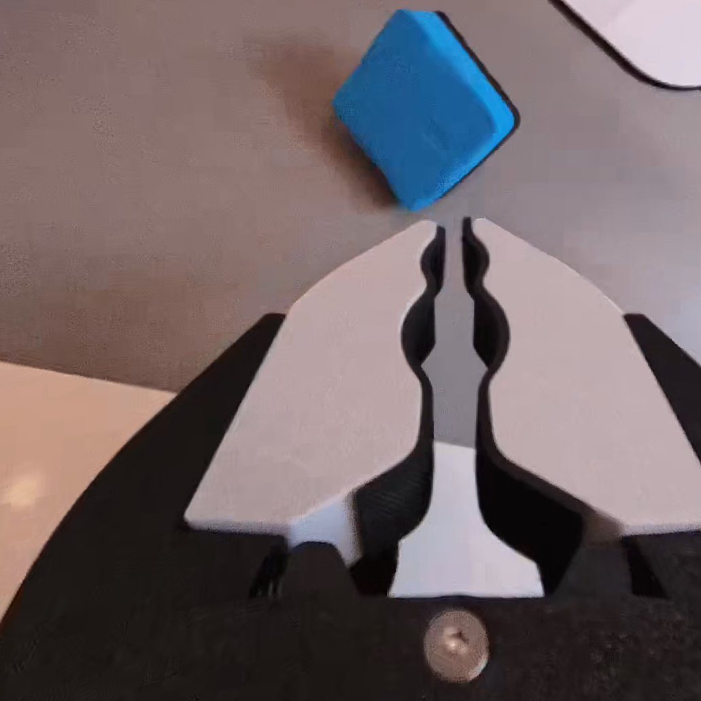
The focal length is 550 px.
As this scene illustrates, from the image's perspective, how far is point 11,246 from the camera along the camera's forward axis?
22.4 cm

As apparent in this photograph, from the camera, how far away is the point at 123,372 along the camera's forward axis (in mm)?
218

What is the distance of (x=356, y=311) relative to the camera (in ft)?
0.322

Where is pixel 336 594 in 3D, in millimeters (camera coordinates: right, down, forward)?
(0, 24, 62)

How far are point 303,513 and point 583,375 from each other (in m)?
0.043

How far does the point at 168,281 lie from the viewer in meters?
0.216

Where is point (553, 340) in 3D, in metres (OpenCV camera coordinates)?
(0.034, -0.002, 0.086)

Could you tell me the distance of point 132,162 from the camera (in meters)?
0.218

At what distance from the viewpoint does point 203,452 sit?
8.0 cm

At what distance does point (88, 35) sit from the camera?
21.9 centimetres

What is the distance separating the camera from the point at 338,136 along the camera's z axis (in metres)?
0.207

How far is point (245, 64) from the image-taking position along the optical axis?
21.1cm

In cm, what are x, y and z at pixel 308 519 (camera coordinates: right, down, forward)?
(-0.4, 1.9, 7.0)
